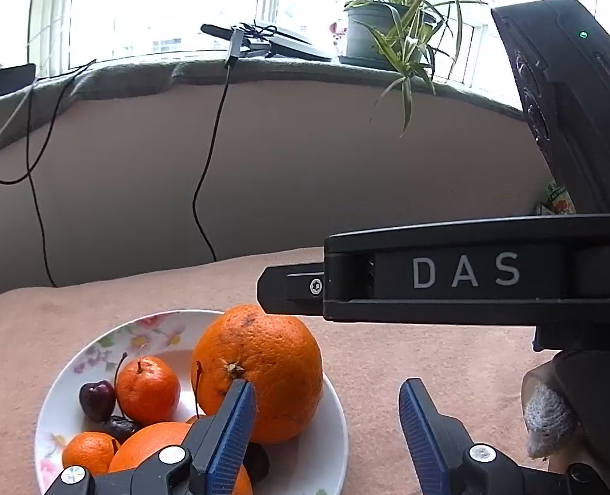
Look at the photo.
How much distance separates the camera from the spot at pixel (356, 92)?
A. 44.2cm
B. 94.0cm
A.
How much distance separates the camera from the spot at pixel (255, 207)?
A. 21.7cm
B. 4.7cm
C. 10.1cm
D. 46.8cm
D.
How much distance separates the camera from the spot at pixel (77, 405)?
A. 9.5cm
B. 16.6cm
B.
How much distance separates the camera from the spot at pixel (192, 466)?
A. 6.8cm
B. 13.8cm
A.
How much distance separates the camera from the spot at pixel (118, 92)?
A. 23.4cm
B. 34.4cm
B.
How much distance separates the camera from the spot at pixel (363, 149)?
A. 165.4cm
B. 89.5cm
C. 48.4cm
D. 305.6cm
C.
